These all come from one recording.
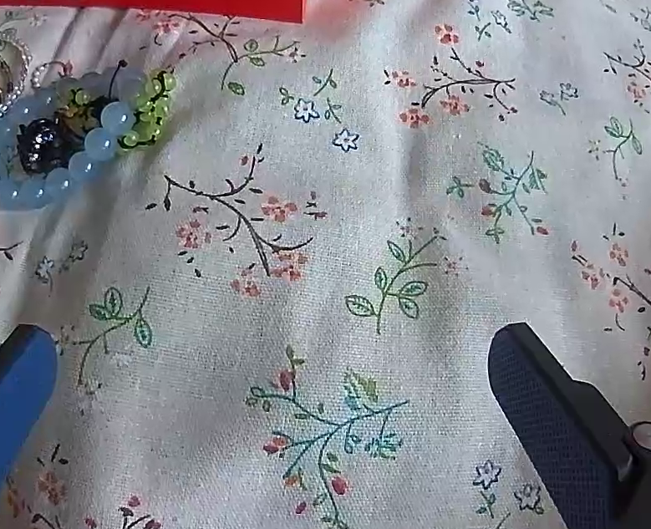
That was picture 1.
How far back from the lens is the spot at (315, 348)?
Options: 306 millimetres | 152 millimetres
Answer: 152 millimetres
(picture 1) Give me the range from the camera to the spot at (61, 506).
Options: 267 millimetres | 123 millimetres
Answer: 123 millimetres
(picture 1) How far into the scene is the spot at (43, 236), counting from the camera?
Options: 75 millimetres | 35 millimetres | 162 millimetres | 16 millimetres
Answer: 162 millimetres
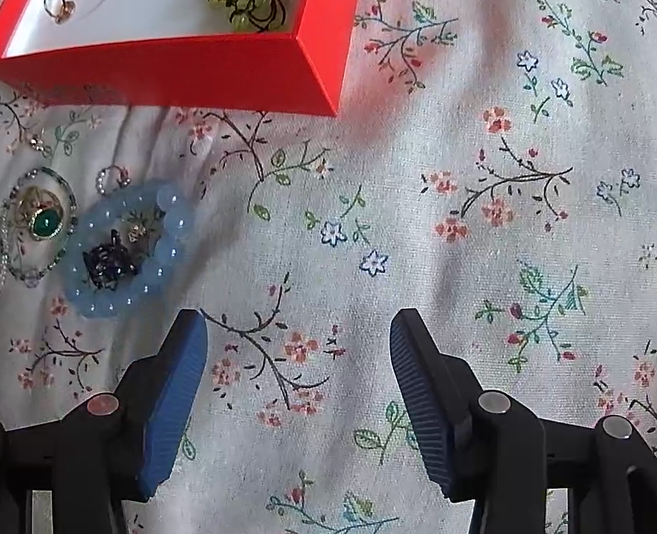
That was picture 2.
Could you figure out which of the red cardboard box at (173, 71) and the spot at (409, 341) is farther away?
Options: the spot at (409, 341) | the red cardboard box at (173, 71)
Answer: the red cardboard box at (173, 71)
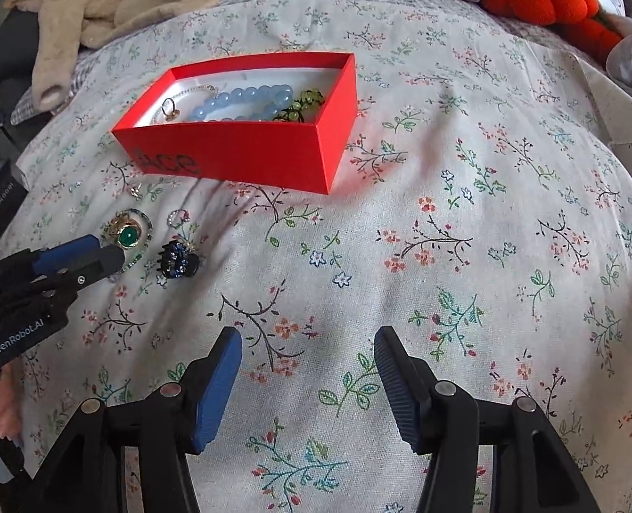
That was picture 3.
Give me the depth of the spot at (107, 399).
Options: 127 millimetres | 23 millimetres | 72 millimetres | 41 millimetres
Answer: 127 millimetres
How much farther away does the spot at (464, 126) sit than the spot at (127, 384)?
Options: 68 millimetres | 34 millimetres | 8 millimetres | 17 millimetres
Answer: 68 millimetres
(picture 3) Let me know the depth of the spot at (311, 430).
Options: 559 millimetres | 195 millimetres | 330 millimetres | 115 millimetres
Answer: 115 millimetres
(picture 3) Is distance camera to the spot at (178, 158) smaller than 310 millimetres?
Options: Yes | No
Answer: Yes
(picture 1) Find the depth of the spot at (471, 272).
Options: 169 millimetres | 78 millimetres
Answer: 169 millimetres
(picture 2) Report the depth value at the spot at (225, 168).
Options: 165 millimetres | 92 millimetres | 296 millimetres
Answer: 165 millimetres
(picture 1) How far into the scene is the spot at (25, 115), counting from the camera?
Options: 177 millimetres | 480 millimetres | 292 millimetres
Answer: 177 millimetres
